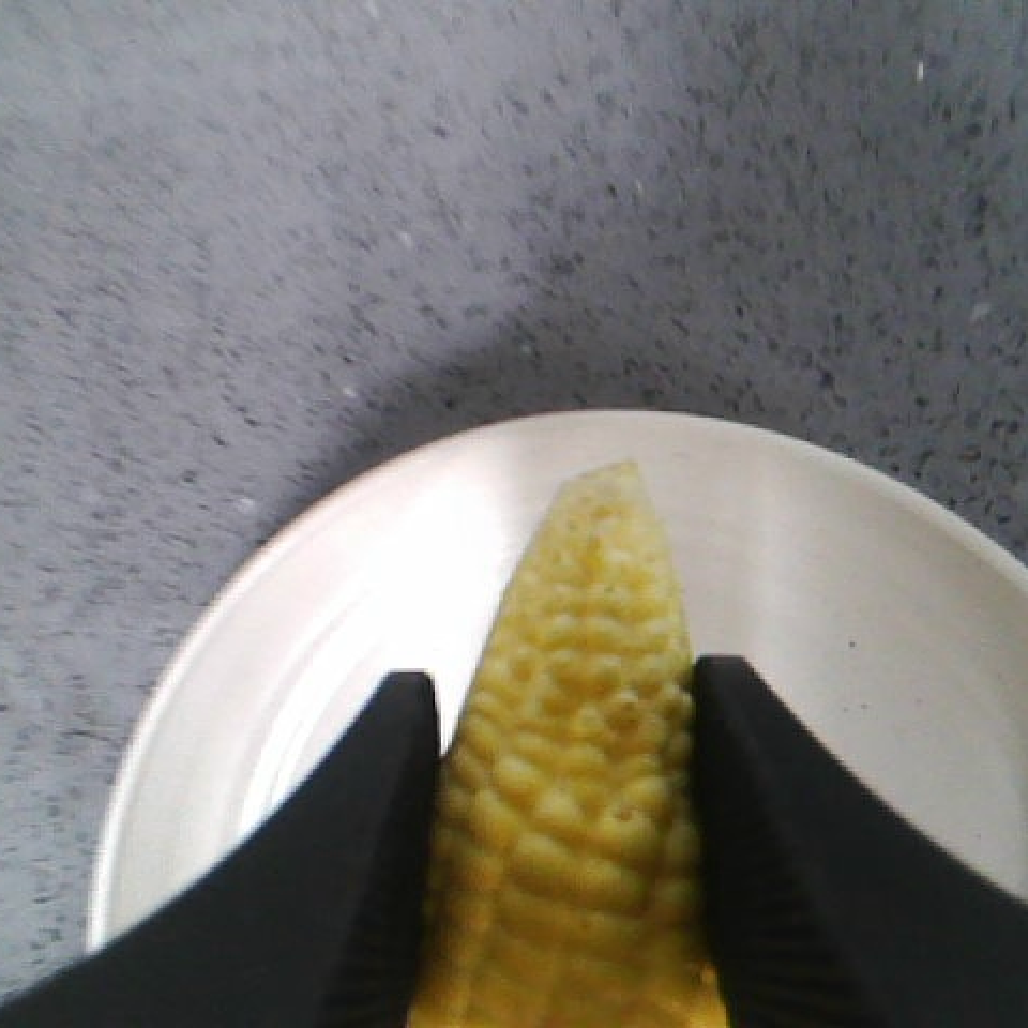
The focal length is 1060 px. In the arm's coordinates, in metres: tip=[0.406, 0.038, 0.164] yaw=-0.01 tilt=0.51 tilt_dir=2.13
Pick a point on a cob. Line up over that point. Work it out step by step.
Cob: at (566, 857)
Going straight down, the gripper lands at: (570, 729)
Error right in the image ≈ 0.005 m
Error up in the image ≈ -0.008 m
Image right, in the arm's axes = (cos(yaw), sin(yaw)) = (cos(-0.01), sin(-0.01)) = (1.000, -0.010)
Image up, in the arm's axes = (-sin(yaw), cos(yaw)) = (0.010, 1.000)
Move = error right × image right + error up × image up = 0.005 × (1.000, -0.010) + (-0.008) × (0.010, 1.000) = (0.005, -0.008) m
Target = tip + move = (0.406, 0.038) + (0.005, -0.008) = (0.411, 0.030) m
Length of the move = √(0.005² + (-0.008)²) = 0.009 m
Lined up to begin with (within 0.02 m)? 0.009 < 0.02, so yes
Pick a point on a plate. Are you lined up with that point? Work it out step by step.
Plate: at (936, 664)
Going straight down, the gripper lands at: (570, 729)
Error right in the image ≈ 0.043 m
Error up in the image ≈ 0.000 m
Image right, in the arm's axes = (cos(yaw), sin(yaw)) = (cos(-0.01), sin(-0.01)) = (1.000, -0.010)
Image up, in the arm's axes = (-sin(yaw), cos(yaw)) = (0.010, 1.000)
Move = error right × image right + error up × image up = 0.043 × (1.000, -0.010) + 0.000 × (0.010, 1.000) = (0.043, 0.000) m
Target = tip + move = (0.406, 0.038) + (0.043, 0.000) = (0.449, 0.038) m
Length of the move = √(0.043² + 0.000²) = 0.043 m
Lined up (within 0.02 m)? 0.043 ≥ 0.02, so no
